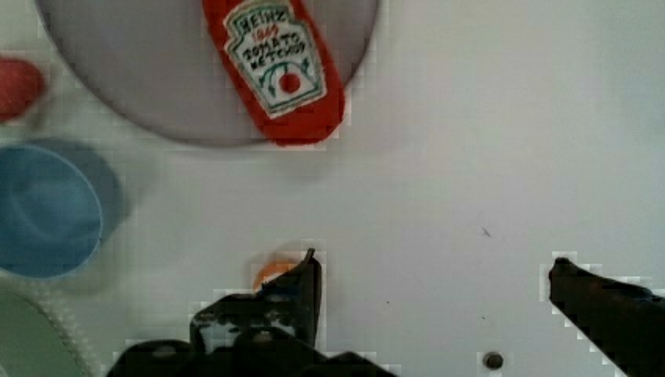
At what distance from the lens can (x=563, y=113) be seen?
0.395 metres

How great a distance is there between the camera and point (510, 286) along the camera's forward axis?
0.364 metres

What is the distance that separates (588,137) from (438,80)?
0.129 metres

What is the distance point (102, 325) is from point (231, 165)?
155 mm

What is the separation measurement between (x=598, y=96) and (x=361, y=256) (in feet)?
0.769

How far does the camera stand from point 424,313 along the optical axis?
1.184 ft

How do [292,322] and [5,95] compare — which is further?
[5,95]

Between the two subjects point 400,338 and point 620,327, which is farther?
point 400,338

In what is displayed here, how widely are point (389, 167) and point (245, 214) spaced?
0.120 metres

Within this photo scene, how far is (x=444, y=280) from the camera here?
366 mm

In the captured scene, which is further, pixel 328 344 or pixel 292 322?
pixel 328 344

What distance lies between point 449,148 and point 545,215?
90 millimetres

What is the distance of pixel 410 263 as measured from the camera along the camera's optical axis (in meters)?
0.369

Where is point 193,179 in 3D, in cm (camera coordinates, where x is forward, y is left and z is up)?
(38.7, 11.7, 0.3)

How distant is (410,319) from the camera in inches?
14.18

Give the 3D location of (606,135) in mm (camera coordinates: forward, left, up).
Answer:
(391, -214, 38)

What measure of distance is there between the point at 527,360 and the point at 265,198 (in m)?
0.229

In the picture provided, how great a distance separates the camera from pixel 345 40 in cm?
39.0

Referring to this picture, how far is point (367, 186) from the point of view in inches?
15.08

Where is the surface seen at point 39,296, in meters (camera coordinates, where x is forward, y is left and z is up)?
(0.375, 0.232, -0.087)

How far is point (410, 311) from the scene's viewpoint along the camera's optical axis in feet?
1.186
